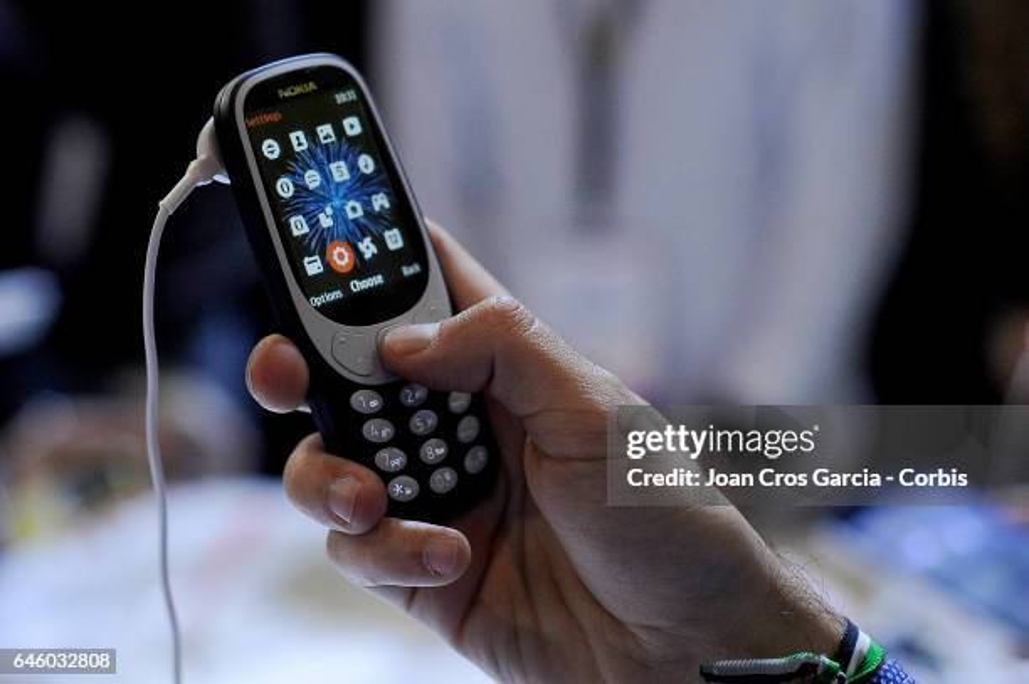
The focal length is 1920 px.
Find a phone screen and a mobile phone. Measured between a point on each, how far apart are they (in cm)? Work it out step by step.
Phone screen: pixel (335, 194), depth ≈ 44.3 cm
Mobile phone: pixel (352, 276), depth ≈ 44.3 cm
Offset across the image ≈ 1.9 cm
Depth offset = 44.3 - 44.3 = 0.0 cm
Total distance = sqrt(offset across the image^2 + depth offset^2) = sqrt(1.9^2 + 0.0^2) = 1.9 cm
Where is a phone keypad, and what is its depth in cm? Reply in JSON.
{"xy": [422, 437], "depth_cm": 45.1}
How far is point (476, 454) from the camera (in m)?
0.463
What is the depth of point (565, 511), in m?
0.442
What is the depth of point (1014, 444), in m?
0.465
